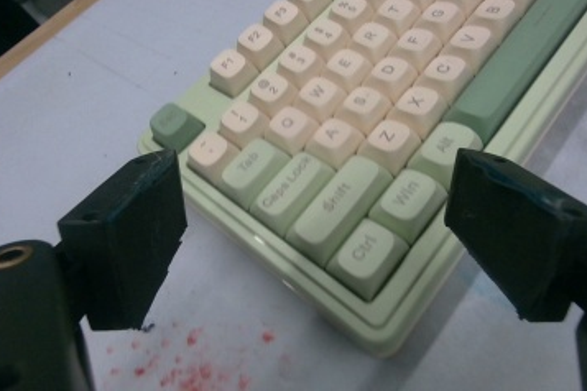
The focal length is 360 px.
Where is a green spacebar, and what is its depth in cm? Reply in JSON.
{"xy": [482, 107], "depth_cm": 12.7}
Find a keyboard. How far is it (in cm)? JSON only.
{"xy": [359, 84], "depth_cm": 15.2}
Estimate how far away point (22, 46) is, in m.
0.37
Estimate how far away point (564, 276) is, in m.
0.07
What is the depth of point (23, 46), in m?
0.37
